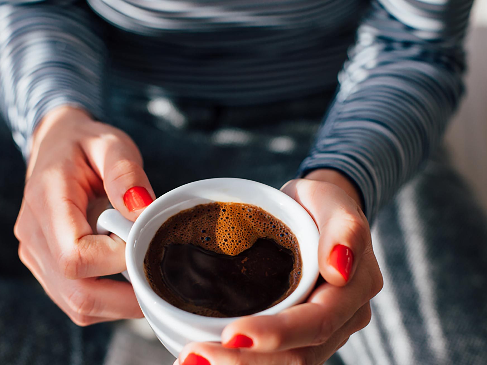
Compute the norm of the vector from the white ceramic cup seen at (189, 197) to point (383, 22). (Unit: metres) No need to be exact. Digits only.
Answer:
0.21
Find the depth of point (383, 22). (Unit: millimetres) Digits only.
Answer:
443
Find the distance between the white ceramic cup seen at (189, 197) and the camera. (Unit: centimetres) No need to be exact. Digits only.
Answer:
33
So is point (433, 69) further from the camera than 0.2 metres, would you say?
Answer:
Yes
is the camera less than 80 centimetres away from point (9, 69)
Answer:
Yes
